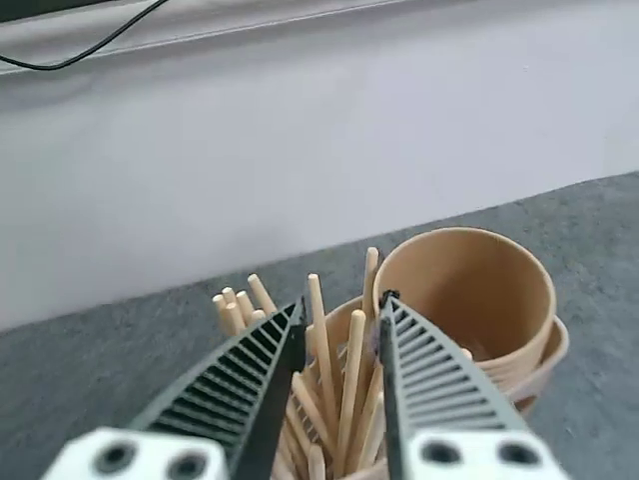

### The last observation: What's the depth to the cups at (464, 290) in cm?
24.5 centimetres.

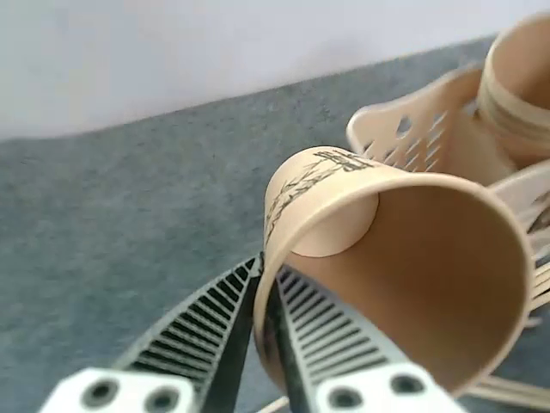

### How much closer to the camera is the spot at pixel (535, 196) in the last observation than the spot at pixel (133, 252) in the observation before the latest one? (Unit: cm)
23.1 centimetres.

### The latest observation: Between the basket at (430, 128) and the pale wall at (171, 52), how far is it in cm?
32.1 centimetres.

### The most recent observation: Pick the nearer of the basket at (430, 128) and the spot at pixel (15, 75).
The basket at (430, 128).

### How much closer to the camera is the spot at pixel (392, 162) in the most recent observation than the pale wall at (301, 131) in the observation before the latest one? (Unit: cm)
14.5 centimetres.

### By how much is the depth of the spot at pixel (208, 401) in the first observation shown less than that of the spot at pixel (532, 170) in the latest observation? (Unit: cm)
8.9 centimetres.

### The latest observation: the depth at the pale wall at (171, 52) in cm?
44.8 centimetres.

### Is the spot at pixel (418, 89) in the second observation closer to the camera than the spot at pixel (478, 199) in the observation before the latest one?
Yes.

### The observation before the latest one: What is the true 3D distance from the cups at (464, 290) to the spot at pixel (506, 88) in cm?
27.7 centimetres.

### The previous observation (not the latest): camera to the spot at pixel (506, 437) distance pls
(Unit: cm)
7.6 centimetres.

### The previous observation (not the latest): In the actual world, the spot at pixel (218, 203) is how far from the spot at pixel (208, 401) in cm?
35.7 centimetres.

